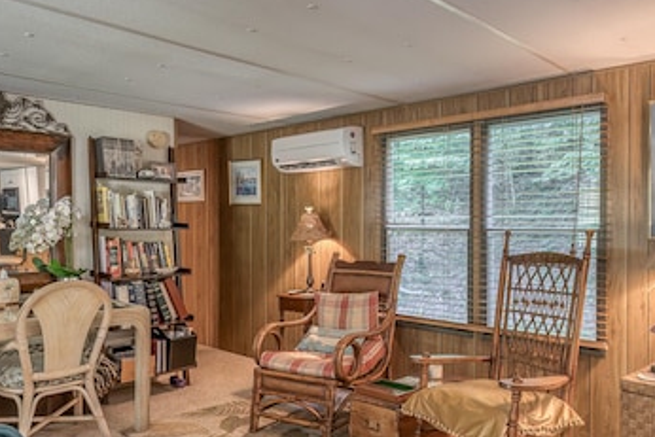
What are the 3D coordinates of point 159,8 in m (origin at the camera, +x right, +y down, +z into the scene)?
(-0.73, -0.93, 2.67)

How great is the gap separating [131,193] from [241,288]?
1531mm

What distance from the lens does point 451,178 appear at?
4126 millimetres

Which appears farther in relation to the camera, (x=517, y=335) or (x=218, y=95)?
(x=218, y=95)

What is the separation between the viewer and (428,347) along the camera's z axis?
4211 mm

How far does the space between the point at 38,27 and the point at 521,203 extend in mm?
2923

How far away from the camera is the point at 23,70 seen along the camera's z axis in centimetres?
383

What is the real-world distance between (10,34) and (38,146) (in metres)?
1.60

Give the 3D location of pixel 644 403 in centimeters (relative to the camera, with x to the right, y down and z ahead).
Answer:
(146, 85, 246)

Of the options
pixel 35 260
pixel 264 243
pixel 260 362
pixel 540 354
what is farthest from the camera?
pixel 264 243

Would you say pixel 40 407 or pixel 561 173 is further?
pixel 40 407

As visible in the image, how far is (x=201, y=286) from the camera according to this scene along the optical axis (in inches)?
252

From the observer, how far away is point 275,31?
9.53 feet

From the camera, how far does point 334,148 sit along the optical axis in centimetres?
474

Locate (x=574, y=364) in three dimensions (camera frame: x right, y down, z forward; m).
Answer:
(1.30, 0.76, 2.84)

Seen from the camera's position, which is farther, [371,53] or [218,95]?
[218,95]

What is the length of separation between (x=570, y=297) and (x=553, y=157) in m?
0.98

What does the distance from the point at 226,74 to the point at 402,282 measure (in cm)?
201

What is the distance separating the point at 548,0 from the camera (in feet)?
7.79

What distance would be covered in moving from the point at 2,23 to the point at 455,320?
3203 millimetres

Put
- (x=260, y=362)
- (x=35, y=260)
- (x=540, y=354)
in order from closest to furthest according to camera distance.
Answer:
(x=540, y=354) < (x=260, y=362) < (x=35, y=260)

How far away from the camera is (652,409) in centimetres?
243

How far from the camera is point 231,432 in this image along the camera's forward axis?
3768 mm
